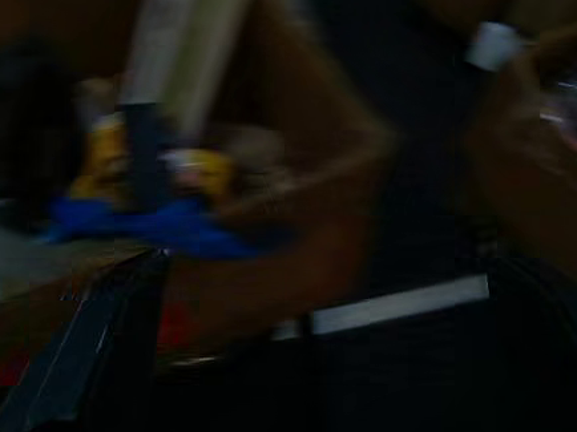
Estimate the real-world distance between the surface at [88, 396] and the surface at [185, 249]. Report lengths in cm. 15.8
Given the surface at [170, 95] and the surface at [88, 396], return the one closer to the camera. surface at [88, 396]
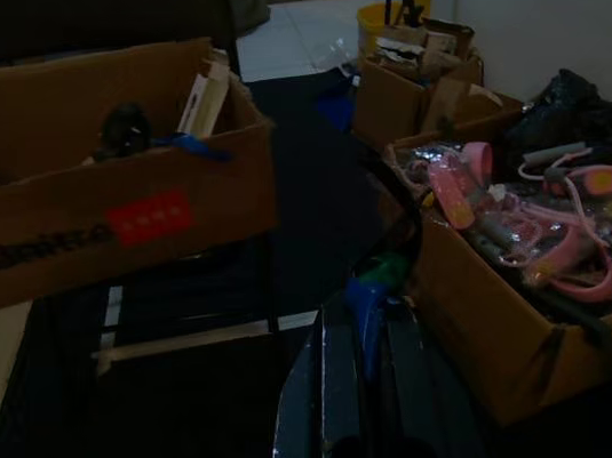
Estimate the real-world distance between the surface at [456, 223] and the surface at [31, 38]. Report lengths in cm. 81.6
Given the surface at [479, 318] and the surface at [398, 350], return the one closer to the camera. surface at [398, 350]
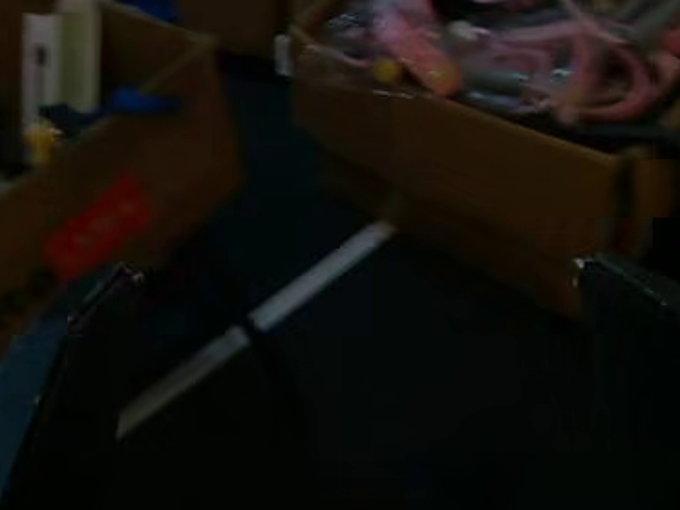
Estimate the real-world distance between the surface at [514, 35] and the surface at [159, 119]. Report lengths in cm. 54.4
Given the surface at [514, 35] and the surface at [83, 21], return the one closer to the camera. surface at [83, 21]
